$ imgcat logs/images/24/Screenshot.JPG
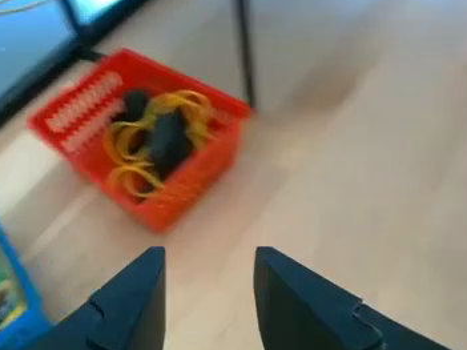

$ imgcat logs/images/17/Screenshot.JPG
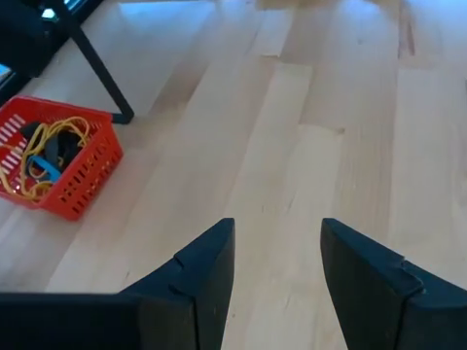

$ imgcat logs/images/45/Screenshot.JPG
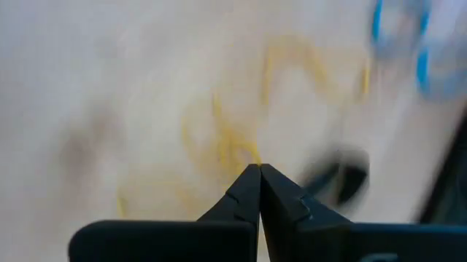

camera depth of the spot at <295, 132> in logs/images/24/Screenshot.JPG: 37 cm
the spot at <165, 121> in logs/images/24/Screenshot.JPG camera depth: 32 cm
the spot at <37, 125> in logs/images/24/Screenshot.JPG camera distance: 34 cm
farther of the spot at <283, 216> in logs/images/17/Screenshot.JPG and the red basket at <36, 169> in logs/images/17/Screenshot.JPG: the red basket at <36, 169> in logs/images/17/Screenshot.JPG
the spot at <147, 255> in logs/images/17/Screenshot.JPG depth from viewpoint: 29 cm
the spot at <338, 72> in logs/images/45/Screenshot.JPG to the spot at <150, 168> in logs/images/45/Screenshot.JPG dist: 16 cm
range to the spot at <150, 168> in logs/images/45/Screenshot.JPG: 15 cm
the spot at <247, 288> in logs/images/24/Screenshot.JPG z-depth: 29 cm
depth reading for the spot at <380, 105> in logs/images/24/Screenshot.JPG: 38 cm
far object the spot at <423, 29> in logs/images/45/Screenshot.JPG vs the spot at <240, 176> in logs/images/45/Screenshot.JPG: the spot at <423, 29> in logs/images/45/Screenshot.JPG
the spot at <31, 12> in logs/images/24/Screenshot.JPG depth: 231 cm
